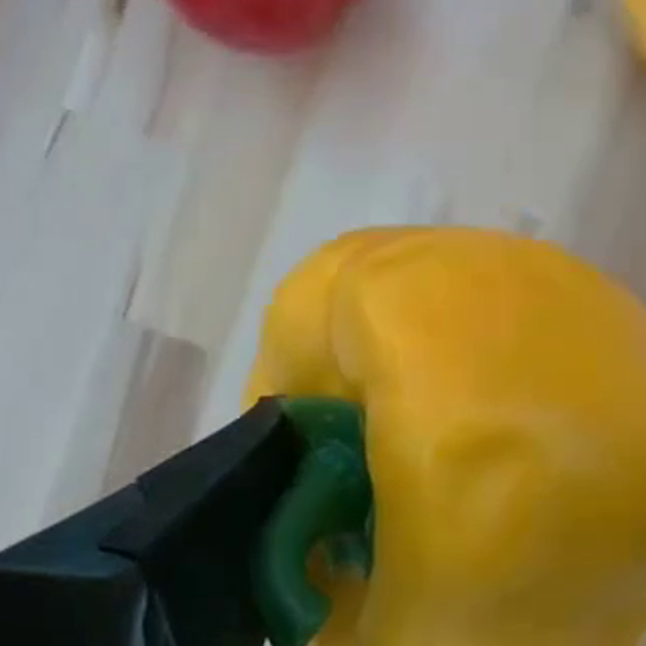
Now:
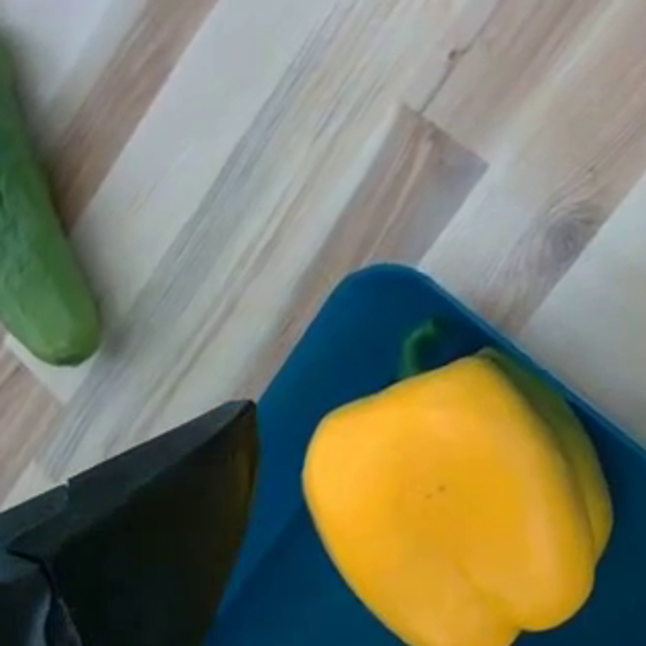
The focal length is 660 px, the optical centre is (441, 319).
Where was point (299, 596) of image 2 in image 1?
out of view
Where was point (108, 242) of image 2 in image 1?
out of view
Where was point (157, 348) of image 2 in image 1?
out of view
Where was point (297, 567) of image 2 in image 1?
out of view
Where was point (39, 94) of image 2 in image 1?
out of view
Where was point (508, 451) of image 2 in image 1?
out of view
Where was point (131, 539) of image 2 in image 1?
on the gripper
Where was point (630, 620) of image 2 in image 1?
out of view
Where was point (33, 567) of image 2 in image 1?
on the gripper
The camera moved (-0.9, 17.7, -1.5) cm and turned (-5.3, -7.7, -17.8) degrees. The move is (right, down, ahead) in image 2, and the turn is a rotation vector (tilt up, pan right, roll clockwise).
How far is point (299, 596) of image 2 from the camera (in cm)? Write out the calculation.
Match in image 1: out of view, so can't triangulate
Depth by eye ~ 24.9 cm
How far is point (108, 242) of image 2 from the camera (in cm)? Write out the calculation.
Match in image 1: out of view, so can't triangulate
Depth by eye ~ 27.4 cm
